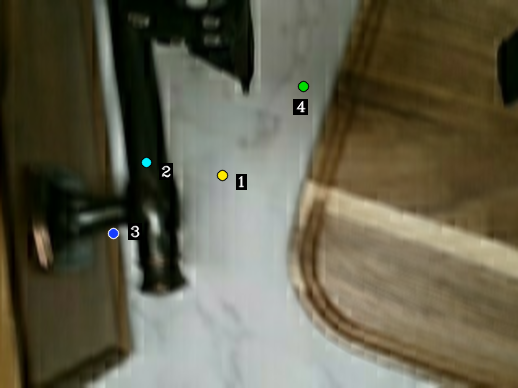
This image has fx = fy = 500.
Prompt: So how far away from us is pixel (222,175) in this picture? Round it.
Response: About 0.33 meters from the camera.

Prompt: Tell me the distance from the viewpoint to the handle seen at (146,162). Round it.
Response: About 0.25 meters from the camera.

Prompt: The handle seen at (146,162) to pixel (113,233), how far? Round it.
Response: About 0.09 meters.

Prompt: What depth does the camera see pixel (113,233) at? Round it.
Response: Looks like 0.32 meters.

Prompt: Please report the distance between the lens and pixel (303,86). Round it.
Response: 0.33 meters or so.

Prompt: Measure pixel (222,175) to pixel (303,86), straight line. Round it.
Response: About 0.08 meters, straight-line.

